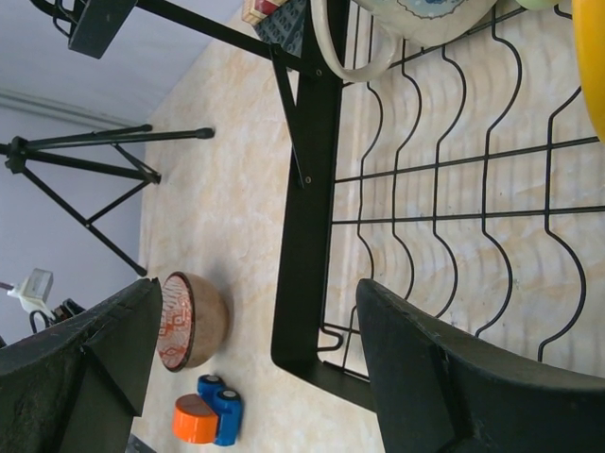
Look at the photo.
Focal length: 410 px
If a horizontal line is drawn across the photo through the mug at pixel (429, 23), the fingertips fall below it.
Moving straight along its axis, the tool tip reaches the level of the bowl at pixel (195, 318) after 15.6 cm.
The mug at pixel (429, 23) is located 22.7 cm from the end effector's fingertips.
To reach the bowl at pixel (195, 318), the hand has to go left.
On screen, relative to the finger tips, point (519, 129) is higher.
